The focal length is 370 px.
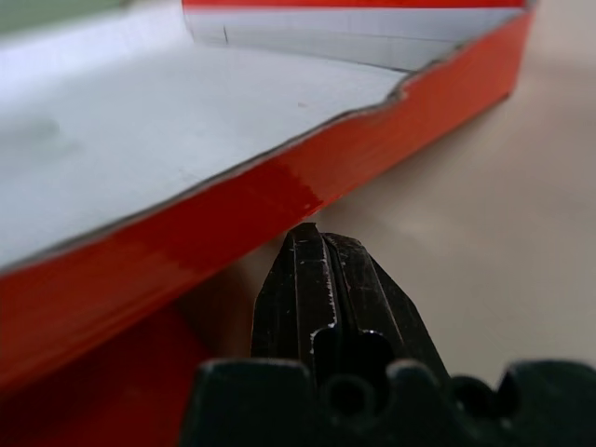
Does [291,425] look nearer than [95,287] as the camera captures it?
Yes

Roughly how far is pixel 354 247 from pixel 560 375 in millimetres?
41

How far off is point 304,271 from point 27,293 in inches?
2.12

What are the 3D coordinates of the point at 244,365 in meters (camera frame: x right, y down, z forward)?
(-0.008, 0.023, 0.057)

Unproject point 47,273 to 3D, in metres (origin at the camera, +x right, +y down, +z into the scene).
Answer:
(-0.048, 0.010, 0.070)

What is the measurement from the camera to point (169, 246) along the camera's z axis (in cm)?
8.1

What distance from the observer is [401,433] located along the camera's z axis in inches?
1.93

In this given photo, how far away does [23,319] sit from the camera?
2.83 inches

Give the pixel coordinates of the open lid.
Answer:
[186,122]

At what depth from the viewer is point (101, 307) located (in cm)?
8.1

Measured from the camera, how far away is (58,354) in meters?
0.082

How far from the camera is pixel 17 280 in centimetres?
6.9

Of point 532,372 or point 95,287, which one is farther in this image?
point 95,287

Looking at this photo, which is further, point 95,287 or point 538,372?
point 95,287

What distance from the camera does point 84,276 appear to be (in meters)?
0.074

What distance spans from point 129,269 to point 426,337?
0.061 meters

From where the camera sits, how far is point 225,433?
0.152 feet
